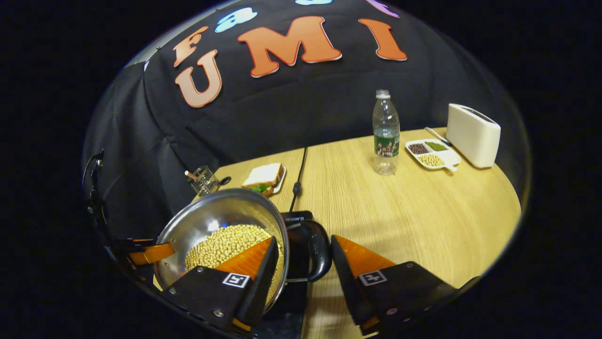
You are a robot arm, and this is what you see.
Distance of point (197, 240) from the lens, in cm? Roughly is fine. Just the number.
21
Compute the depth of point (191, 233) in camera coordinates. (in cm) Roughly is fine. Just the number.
21
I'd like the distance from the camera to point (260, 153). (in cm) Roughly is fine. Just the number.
72
